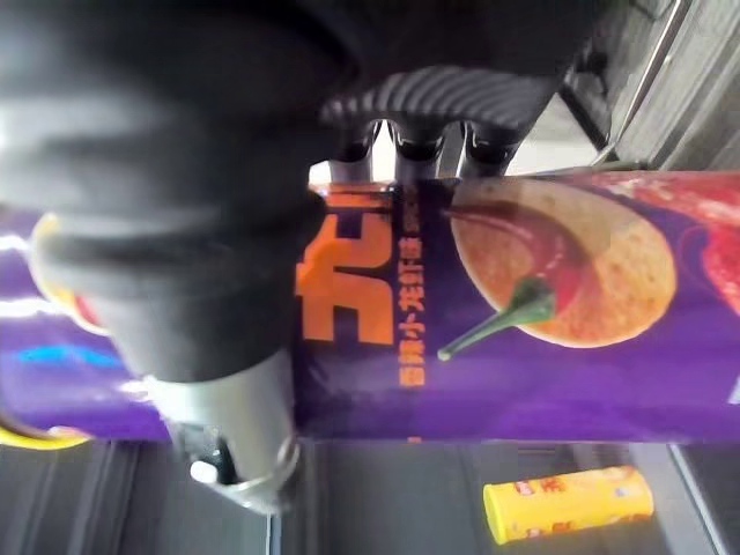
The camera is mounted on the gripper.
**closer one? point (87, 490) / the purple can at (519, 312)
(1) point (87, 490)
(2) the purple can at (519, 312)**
(2) the purple can at (519, 312)

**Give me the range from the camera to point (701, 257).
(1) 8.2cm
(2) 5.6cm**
(1) 8.2cm

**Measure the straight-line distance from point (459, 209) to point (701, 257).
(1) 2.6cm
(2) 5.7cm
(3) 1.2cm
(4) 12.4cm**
(2) 5.7cm

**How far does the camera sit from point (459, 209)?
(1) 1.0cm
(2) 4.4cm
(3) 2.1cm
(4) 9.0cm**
(4) 9.0cm

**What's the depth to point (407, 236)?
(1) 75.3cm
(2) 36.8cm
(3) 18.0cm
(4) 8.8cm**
(4) 8.8cm

